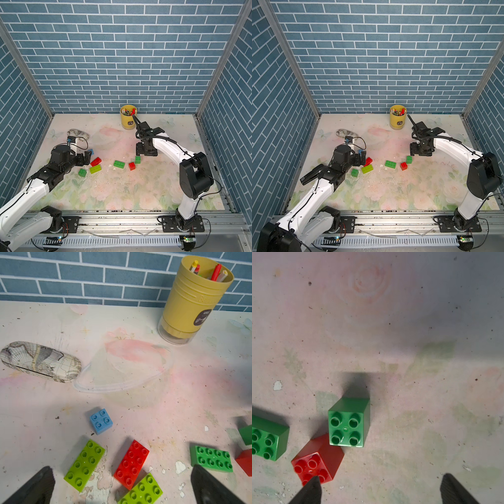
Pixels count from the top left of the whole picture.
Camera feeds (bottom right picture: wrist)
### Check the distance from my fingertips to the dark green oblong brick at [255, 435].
165mm.

